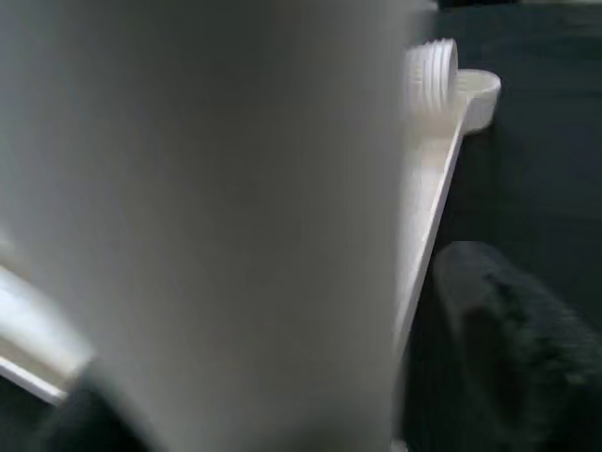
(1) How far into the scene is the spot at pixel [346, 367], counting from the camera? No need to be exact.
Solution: The camera's distance to the spot at pixel [346, 367] comes out to 90 mm.
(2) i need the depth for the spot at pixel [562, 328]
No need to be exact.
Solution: The spot at pixel [562, 328] lies at roughly 64 mm from the camera.
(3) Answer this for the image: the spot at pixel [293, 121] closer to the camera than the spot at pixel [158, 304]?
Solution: Yes
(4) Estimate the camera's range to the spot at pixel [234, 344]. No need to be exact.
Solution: From where the picture was taken, the spot at pixel [234, 344] is about 63 mm away.
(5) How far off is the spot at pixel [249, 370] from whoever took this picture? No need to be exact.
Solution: The distance from the camera to the spot at pixel [249, 370] is 79 mm.
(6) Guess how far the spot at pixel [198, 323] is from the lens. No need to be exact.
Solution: The spot at pixel [198, 323] is at a depth of 63 mm.
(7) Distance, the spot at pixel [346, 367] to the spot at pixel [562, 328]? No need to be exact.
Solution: The real-world distance between the spot at pixel [346, 367] and the spot at pixel [562, 328] is approximately 45 mm.
